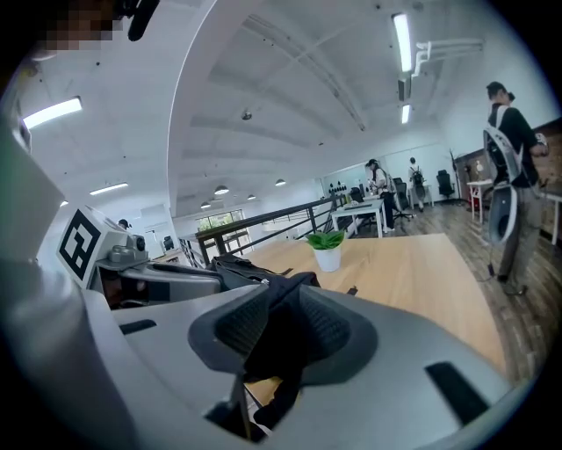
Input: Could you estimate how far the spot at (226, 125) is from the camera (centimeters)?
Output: 295.5
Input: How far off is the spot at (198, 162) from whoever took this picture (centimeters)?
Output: 391.7
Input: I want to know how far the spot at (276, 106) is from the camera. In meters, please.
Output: 2.772
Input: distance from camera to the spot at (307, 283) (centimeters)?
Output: 15.3
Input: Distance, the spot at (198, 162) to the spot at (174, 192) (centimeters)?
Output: 174.7
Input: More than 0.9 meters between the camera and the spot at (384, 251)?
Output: No.
